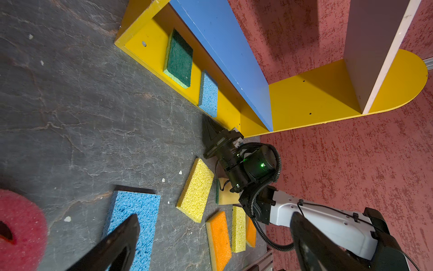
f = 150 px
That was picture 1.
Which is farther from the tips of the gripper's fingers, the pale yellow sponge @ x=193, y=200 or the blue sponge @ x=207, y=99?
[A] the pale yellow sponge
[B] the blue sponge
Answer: B
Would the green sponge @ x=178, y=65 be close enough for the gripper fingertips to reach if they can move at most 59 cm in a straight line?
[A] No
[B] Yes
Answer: B
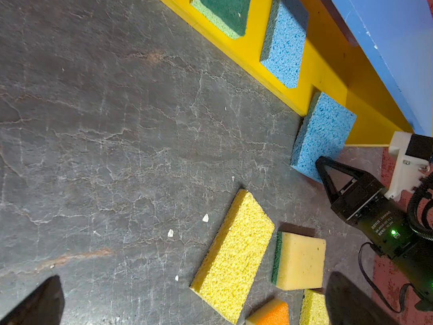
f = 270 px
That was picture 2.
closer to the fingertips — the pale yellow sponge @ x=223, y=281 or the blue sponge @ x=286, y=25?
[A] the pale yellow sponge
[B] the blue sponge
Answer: A
